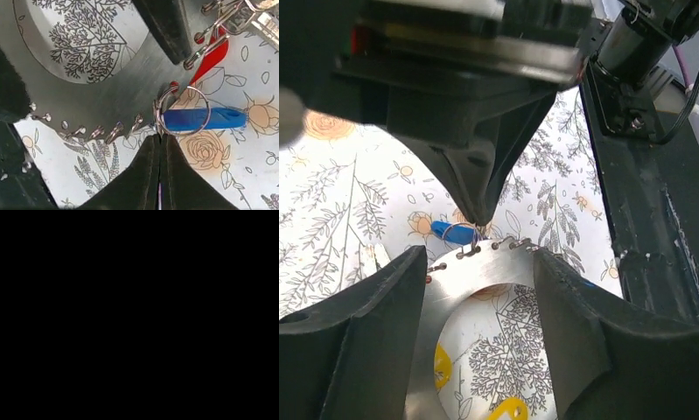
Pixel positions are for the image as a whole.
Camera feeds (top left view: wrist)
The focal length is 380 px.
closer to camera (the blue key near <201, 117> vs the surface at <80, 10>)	The blue key near <201, 117>
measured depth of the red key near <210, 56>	6.7 inches
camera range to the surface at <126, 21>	7.7 inches
